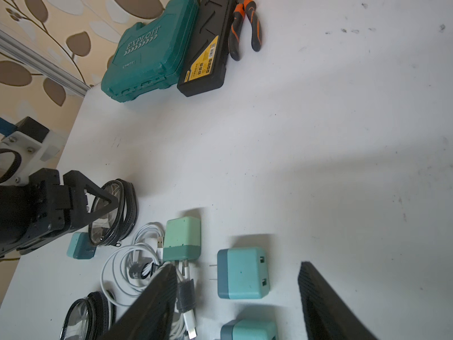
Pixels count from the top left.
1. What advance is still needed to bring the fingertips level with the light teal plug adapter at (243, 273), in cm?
5.5cm
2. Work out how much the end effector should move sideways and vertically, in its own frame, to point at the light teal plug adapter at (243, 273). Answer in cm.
0.8cm to the right and 7.5cm down
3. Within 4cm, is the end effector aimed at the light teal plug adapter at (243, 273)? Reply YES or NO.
NO
